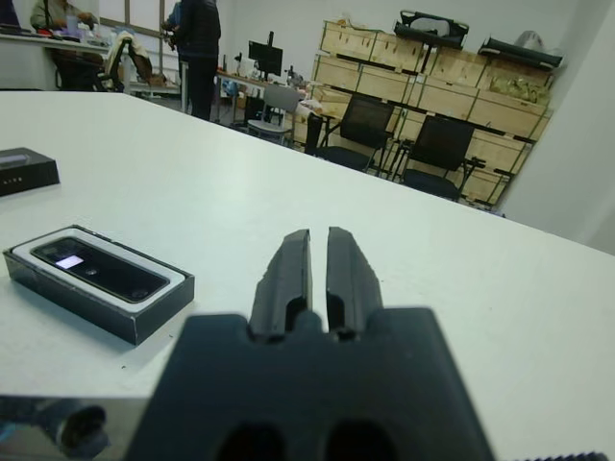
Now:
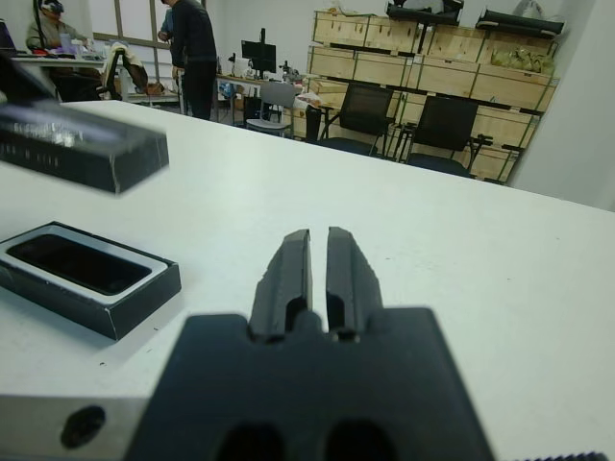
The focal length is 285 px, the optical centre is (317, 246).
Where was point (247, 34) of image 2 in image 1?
[255, 35]
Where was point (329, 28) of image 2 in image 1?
[337, 39]
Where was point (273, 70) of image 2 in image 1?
[278, 73]
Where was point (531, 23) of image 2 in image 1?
[531, 54]
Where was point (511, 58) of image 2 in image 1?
[510, 86]
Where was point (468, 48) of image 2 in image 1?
[469, 73]
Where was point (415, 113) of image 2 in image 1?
[413, 131]
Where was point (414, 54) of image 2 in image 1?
[417, 73]
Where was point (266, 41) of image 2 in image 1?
[273, 45]
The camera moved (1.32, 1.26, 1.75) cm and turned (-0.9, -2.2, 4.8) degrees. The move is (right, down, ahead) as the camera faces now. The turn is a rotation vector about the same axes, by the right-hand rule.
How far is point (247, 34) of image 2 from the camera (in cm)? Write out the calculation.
Same point in image 1: (255, 35)
Lens distortion: small
With the camera's turn undone = (255, 35) rotated by (0.9, 2.2, -4.8) degrees = (248, 35)
Parallax in x = 248 - 247 = 1 px, too small to triangulate
Estimated depth ≈ 406.0 cm
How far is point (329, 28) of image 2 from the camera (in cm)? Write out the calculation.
Same point in image 1: (337, 39)
Lens distortion: small
With the camera's turn undone = (337, 39) rotated by (0.9, 2.2, -4.8) degrees = (330, 30)
Parallax in y = 30 - 28 = 2 px, too small to triangulate
Estimated depth ≈ 289.7 cm
